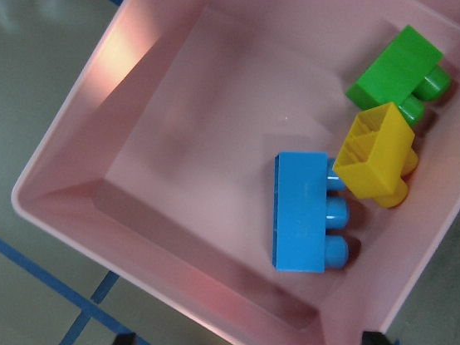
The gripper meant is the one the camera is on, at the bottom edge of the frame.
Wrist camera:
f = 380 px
How far across, left or right, is the blue block from the jaws in cm? Round it. Number only. Use signs: + is left.
Answer:
-6
how far ahead of the gripper tips is the blue block along its axis
Give it in cm. Round it. Number only.
Answer:
16
wrist view, fingers at the blue block, up or down?
Answer:
up
